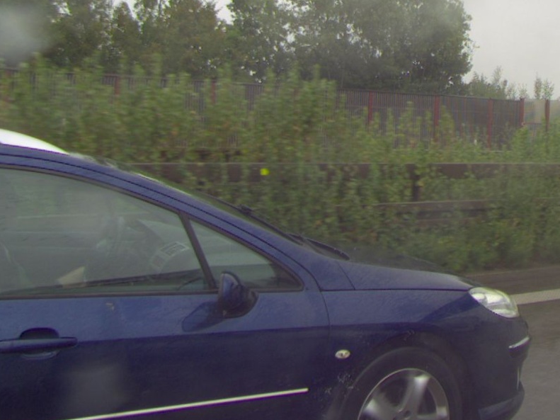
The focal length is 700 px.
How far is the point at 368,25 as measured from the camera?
105 feet

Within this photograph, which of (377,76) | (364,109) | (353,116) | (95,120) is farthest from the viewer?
(377,76)

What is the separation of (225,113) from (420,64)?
34485 mm

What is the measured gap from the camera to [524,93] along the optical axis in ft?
138

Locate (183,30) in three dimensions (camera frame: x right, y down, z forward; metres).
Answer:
(-4.26, -7.65, 30.85)

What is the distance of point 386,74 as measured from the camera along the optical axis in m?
35.2

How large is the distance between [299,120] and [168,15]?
24.9 meters

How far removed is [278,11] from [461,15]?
992cm

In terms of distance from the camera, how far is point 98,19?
2825 cm

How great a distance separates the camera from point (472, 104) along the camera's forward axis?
120 ft

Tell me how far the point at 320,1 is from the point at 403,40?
33.4ft

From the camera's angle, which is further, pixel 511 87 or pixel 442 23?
pixel 511 87

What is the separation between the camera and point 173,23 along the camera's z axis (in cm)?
3071

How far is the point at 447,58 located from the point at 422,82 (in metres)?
4.00

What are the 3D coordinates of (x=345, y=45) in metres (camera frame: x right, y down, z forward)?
(3.06, -7.35, 31.74)

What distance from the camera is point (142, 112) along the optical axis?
6.72 m

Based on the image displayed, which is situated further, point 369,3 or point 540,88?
point 540,88

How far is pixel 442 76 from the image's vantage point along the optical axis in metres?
37.5

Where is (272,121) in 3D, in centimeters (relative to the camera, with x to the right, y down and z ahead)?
(-6, -90, 728)

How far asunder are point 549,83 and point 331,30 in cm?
1780

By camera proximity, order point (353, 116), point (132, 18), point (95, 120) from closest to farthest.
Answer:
1. point (95, 120)
2. point (353, 116)
3. point (132, 18)

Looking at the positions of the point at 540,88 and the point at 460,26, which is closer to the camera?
the point at 460,26

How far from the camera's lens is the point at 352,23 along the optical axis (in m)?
35.4
